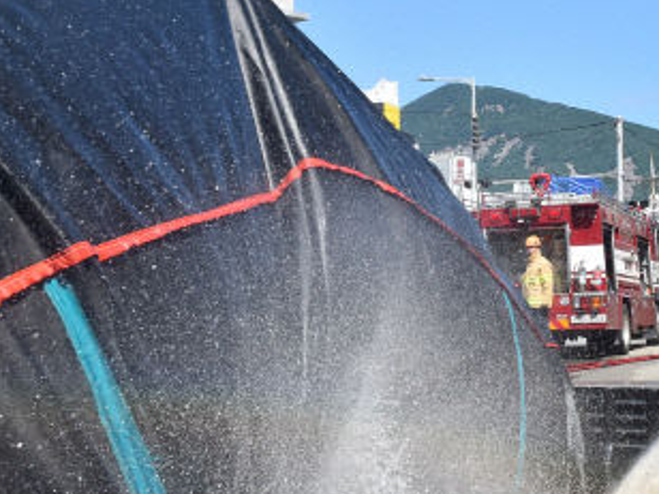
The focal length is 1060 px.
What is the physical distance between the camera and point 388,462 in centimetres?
247

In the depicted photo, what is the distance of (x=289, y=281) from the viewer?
2299 mm

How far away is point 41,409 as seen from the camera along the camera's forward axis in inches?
66.9

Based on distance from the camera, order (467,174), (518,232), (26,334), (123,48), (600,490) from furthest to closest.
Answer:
(467,174), (518,232), (600,490), (123,48), (26,334)

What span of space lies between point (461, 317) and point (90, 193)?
1372 mm

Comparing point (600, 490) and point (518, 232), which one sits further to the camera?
point (518, 232)

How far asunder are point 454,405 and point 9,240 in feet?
4.61

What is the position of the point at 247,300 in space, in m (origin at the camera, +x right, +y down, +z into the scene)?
(-0.16, 0.11, 2.14)

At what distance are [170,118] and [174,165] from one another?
0.12 meters

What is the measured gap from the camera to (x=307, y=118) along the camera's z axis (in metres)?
2.65

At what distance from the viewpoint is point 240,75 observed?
2492 millimetres

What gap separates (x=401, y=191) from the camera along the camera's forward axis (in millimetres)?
3017

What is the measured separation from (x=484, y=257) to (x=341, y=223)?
106cm

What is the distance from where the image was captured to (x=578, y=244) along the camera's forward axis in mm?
15518

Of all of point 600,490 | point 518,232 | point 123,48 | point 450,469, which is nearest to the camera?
point 123,48

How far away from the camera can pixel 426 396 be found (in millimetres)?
2684

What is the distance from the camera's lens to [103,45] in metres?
2.24

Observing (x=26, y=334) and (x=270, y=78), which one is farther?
(x=270, y=78)

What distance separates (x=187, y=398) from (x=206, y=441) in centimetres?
9

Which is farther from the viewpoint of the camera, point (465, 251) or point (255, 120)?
point (465, 251)

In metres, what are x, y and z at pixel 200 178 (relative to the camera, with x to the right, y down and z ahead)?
(-0.26, -0.14, 2.20)

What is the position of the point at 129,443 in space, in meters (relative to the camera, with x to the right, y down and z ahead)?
(-0.32, 0.32, 1.79)

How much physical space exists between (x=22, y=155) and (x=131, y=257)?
0.82 feet
